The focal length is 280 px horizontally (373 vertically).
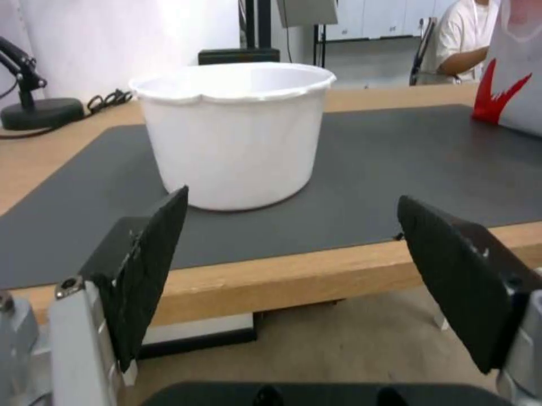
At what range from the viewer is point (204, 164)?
0.851 feet

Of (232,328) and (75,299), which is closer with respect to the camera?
(75,299)

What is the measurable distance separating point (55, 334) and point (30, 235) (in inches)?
10.38

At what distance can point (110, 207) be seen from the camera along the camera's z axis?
297 millimetres

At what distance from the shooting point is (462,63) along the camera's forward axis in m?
1.760

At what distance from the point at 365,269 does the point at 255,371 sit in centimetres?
93.4

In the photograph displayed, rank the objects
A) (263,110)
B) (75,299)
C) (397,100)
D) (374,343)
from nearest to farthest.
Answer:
(75,299)
(263,110)
(397,100)
(374,343)

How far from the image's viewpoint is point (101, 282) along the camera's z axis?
0.252 feet

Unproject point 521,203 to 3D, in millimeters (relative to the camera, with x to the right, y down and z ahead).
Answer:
(272, 1, 294)

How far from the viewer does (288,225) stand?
0.271 meters

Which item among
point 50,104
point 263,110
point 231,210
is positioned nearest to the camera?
point 263,110

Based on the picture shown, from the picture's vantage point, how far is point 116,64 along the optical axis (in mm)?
740

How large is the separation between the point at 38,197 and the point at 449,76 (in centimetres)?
226.2

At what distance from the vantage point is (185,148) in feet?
0.842

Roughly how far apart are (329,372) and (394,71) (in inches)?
113.30

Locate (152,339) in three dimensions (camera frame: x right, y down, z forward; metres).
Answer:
(-0.470, 0.409, 1.088)

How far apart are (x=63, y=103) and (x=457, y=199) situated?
2.470 feet

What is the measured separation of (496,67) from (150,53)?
0.781m

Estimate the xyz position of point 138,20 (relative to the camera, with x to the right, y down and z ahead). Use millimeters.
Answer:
(-348, -362, 716)

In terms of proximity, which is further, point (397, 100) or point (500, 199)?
point (397, 100)

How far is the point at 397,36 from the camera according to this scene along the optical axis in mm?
2838

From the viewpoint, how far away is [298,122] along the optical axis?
26.5cm

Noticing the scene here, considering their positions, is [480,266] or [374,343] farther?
[374,343]
